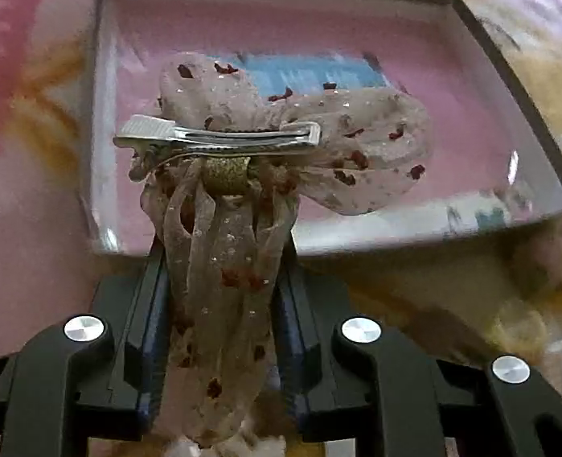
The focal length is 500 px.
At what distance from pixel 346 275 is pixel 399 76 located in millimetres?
177

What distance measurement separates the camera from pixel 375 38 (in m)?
0.368

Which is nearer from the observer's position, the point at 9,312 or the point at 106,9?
the point at 9,312

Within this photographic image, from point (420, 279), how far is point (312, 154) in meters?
0.182

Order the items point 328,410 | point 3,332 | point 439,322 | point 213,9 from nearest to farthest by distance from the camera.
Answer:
point 328,410 → point 3,332 → point 439,322 → point 213,9

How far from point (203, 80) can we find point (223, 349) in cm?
6.6

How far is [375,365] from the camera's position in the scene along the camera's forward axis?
0.245 feet

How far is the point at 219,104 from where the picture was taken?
11.4 centimetres

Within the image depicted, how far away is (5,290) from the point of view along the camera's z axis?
0.203m

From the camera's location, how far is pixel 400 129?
4.69 inches

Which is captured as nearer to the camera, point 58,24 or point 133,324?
point 133,324

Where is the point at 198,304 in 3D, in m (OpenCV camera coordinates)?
(-0.018, 0.018, 0.112)

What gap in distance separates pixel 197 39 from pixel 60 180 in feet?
0.465

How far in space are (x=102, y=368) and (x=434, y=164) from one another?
28.2cm

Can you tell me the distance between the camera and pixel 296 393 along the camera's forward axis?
7.5cm

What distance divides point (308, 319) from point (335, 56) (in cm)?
29.4

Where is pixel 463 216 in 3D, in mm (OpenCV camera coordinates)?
(116, -3, 303)

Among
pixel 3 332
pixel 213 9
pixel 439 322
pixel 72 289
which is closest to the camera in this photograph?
pixel 3 332

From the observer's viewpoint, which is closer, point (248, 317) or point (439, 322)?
point (248, 317)

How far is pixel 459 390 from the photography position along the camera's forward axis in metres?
0.074

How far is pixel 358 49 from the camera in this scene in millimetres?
356

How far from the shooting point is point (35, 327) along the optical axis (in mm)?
199

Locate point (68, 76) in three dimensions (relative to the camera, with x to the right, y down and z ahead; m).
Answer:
(-0.130, -0.090, 0.273)
